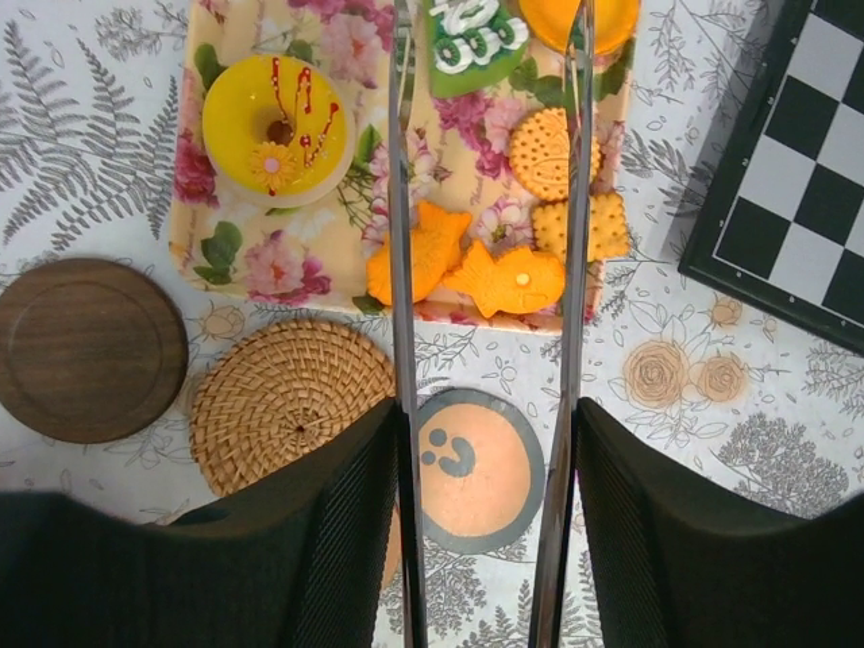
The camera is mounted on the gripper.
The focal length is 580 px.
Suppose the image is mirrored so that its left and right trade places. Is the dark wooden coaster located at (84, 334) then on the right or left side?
right
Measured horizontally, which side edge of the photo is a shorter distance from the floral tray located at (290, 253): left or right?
left
